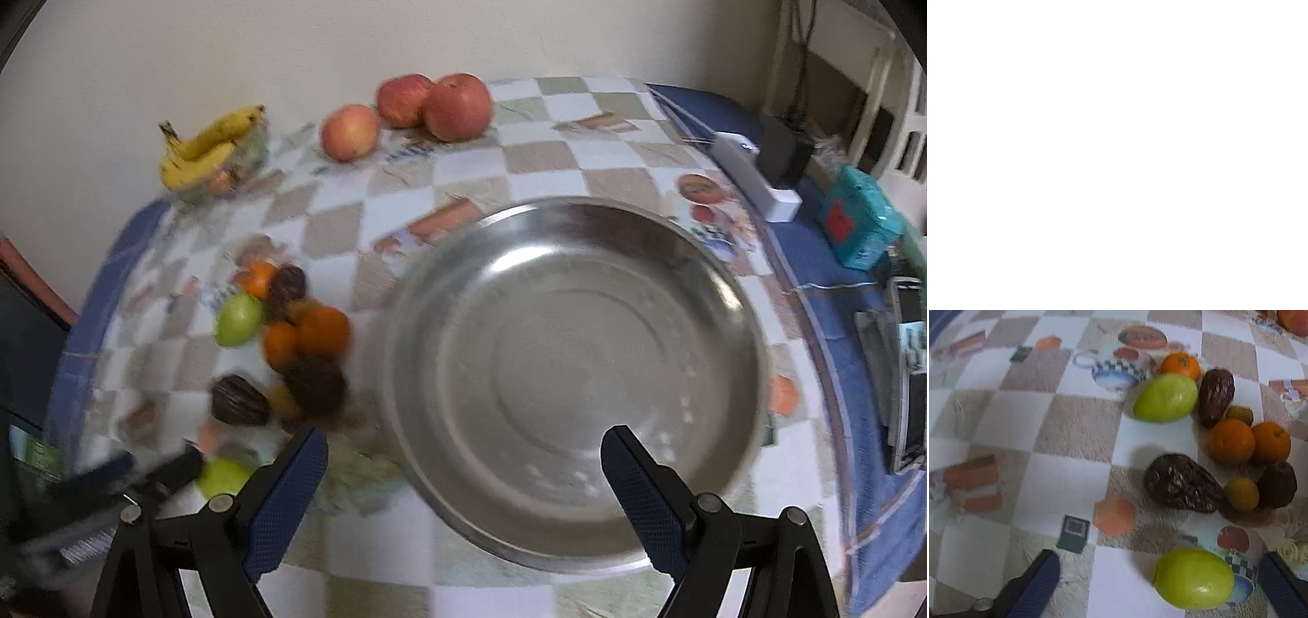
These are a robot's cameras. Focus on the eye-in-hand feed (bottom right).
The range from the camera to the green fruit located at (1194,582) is 12.3 cm.
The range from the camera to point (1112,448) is 19.7 cm.
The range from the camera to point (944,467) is 19.2 cm.
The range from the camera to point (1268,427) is 17.2 cm.
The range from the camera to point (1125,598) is 15.0 cm.
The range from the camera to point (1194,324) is 26.0 cm.
